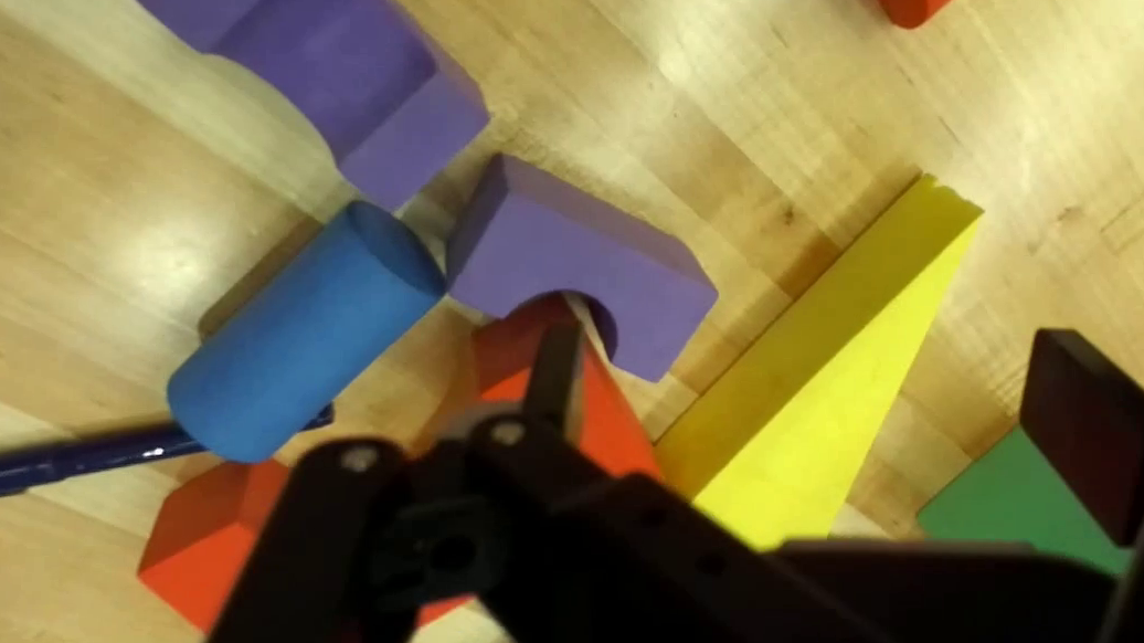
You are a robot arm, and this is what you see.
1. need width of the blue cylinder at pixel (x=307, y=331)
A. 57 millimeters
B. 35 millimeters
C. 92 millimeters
B.
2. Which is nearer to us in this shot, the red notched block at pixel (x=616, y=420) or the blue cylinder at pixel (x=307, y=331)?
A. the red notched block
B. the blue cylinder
B.
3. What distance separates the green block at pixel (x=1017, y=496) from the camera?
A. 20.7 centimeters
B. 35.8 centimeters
B.
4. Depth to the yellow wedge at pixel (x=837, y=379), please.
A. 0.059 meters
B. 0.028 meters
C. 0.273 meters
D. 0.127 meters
C.
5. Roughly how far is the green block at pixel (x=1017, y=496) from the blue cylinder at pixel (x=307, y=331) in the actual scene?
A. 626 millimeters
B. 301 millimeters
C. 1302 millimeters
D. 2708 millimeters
B.
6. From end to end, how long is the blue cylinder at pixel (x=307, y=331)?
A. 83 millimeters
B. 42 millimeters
A.
